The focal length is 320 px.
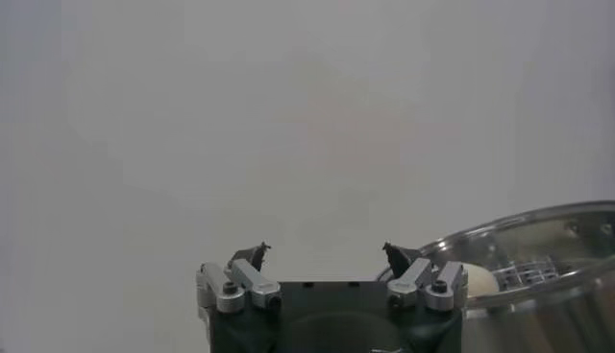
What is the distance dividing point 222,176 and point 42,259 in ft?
1.169

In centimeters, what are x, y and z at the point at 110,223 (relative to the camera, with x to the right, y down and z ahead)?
(-37.4, 8.5, 59.1)

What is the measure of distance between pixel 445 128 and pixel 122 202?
0.681 meters

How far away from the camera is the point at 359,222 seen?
65.5cm

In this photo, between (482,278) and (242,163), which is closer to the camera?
(482,278)

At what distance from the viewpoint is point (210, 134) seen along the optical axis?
620 mm

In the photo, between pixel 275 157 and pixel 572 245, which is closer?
pixel 572 245

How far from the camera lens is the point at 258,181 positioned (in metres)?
0.630

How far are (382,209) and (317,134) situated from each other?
207mm

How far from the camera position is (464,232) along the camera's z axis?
0.483 meters

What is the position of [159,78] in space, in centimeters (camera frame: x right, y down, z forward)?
(-28.9, -19.3, 60.9)

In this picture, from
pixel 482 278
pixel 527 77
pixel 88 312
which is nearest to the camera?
pixel 482 278

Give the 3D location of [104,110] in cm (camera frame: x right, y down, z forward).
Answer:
(-38.9, -12.7, 59.4)

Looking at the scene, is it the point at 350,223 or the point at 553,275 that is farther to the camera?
the point at 350,223

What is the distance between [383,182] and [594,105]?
22.63 inches

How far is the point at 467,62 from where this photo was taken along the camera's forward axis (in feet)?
2.322

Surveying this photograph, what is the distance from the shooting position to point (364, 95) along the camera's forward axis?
668 millimetres

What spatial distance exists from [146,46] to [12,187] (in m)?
0.353

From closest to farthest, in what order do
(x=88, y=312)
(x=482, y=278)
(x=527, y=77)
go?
(x=482, y=278), (x=88, y=312), (x=527, y=77)

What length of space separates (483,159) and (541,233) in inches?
12.09

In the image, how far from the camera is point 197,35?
2.034 ft

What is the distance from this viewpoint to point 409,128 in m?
0.682

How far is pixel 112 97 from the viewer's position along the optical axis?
1.957 feet
